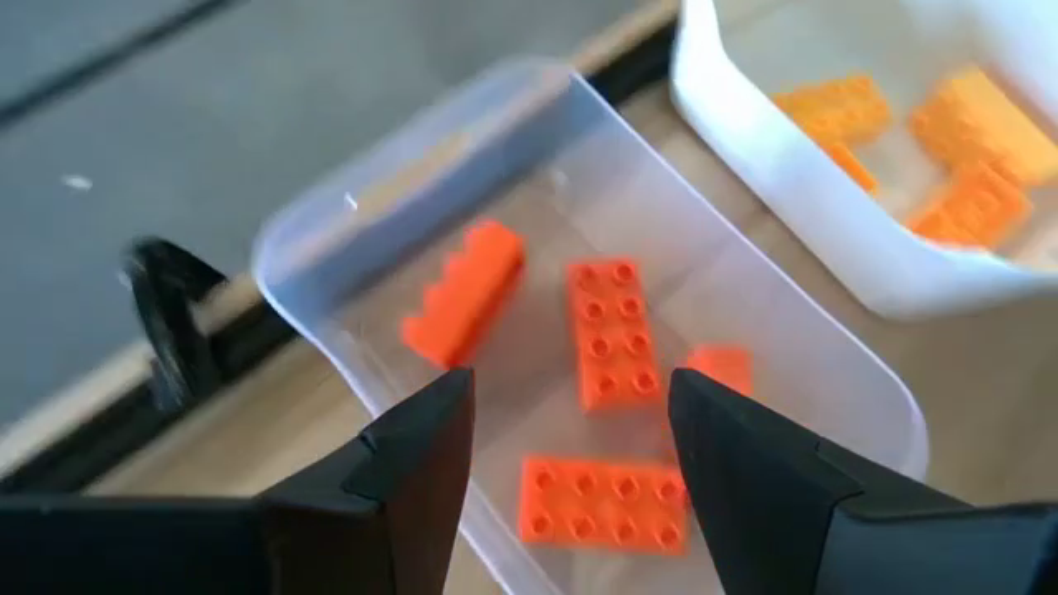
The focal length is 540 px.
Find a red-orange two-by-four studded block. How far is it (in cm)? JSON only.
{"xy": [597, 504], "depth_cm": 20.1}
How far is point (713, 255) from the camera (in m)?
0.263
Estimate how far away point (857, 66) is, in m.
0.295
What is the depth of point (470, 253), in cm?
22.7
